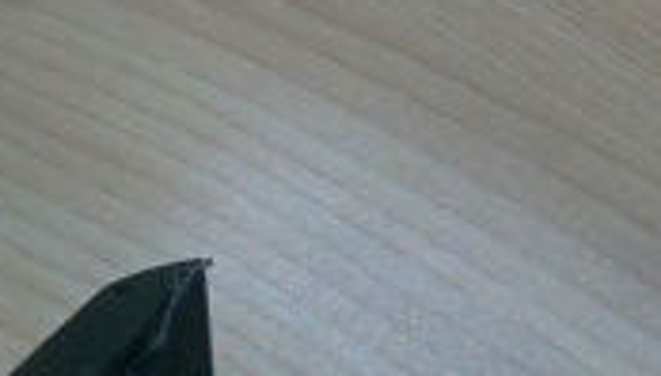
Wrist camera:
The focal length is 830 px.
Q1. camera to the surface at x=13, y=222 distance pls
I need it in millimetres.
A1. 149 mm

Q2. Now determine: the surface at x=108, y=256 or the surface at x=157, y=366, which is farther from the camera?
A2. the surface at x=108, y=256

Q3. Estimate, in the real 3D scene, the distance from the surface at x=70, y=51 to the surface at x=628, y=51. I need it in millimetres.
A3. 106 mm

